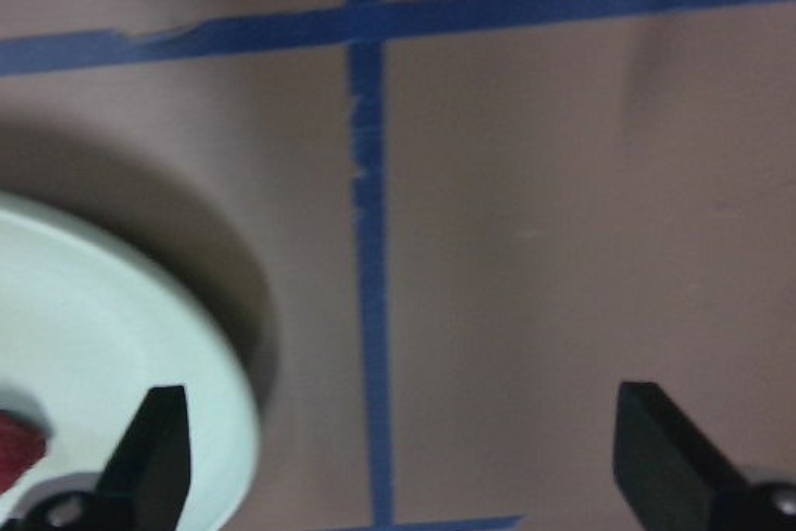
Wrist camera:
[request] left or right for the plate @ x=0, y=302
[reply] left
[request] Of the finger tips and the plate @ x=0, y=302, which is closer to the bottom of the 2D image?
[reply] the finger tips
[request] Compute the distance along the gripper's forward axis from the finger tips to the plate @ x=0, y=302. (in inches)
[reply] approx. 2.7 inches
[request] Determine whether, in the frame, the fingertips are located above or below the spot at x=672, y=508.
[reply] above
